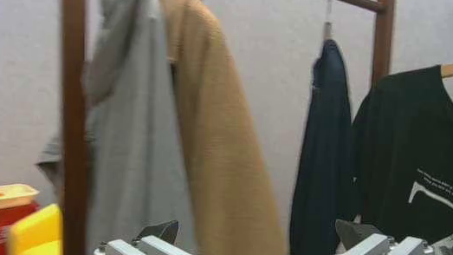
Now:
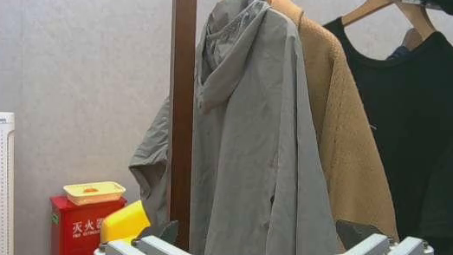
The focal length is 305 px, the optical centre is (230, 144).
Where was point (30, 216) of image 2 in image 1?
out of view
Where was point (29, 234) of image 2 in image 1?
out of view
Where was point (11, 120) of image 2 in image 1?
out of view
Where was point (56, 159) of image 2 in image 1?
out of view
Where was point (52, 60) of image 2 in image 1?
out of view
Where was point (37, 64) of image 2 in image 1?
out of view
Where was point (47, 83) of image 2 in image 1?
out of view
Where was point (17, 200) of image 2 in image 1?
out of view
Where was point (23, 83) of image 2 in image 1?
out of view
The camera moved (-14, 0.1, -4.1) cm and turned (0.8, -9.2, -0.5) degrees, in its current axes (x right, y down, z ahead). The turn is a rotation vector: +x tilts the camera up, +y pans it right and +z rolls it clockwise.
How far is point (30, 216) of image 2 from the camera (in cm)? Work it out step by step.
Same point in image 1: out of view, so can't triangulate
Depth ≈ 146.4 cm
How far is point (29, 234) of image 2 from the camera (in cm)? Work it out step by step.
Same point in image 1: out of view, so can't triangulate
Depth ≈ 146.1 cm
